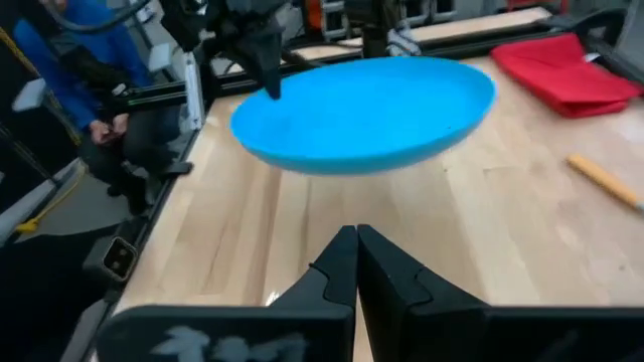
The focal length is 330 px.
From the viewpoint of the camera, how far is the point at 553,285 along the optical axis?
0.31m

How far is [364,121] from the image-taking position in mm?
352

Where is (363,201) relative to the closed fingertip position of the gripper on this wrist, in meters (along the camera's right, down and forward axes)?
(0.042, 0.007, 0.317)

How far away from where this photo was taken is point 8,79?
5.959 feet

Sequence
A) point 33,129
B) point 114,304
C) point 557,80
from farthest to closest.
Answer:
1. point 33,129
2. point 557,80
3. point 114,304

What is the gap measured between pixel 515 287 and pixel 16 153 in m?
2.59

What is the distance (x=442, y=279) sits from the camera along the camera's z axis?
0.222ft

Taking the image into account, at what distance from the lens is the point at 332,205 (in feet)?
1.42

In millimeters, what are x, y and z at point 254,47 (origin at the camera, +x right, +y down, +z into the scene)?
(-78, -150, 360)

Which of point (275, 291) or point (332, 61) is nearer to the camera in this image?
point (275, 291)

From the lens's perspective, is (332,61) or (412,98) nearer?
(412,98)

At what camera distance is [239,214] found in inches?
17.79

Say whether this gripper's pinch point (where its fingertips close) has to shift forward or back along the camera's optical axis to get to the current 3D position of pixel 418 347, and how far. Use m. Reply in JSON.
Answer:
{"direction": "back", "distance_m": 0.056}

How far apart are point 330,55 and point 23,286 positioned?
76.7cm

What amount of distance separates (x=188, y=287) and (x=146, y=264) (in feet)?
0.26

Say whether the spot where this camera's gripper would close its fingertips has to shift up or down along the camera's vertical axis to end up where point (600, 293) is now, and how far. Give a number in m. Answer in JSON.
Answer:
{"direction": "down", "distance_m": 0.083}

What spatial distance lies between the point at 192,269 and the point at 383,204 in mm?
253

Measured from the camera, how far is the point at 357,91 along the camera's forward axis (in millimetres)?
397

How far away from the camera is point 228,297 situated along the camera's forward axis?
1.188ft

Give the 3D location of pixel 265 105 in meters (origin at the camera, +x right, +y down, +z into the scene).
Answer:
(-0.068, -0.090, 0.376)

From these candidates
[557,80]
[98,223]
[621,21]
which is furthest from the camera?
[98,223]

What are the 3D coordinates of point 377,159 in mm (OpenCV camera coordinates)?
(38, -16, 229)

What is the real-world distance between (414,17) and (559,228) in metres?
2.00

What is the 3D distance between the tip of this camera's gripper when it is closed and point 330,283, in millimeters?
45

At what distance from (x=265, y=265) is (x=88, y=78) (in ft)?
1.94

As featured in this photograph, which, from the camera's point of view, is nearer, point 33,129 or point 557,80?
point 557,80

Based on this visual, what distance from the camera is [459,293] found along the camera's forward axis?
6.2cm
